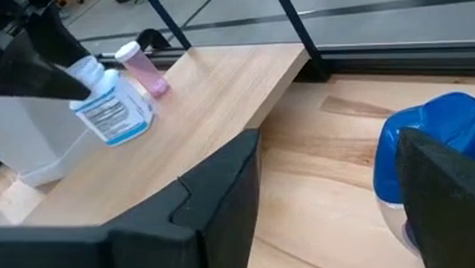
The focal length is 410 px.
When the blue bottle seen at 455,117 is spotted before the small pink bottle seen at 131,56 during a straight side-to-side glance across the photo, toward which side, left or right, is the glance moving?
Left.

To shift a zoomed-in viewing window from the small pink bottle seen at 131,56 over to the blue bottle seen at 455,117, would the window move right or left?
Right.

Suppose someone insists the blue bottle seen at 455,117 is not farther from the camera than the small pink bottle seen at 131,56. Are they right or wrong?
Right.

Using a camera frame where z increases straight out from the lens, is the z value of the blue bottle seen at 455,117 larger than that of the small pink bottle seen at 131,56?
No.

